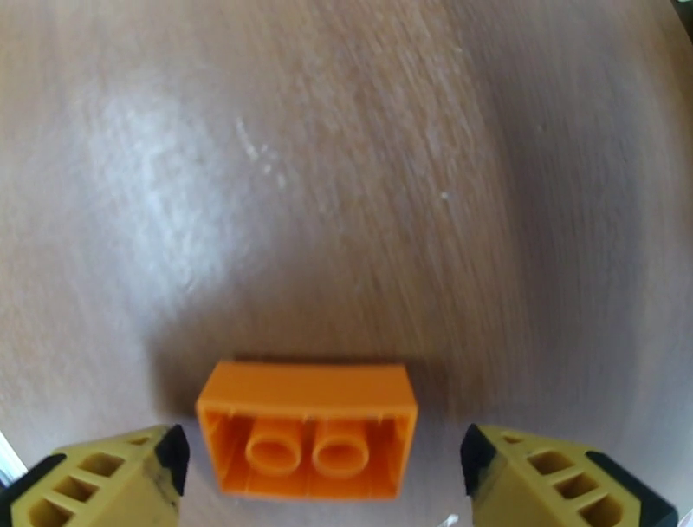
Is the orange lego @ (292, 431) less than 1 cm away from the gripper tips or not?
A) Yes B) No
B
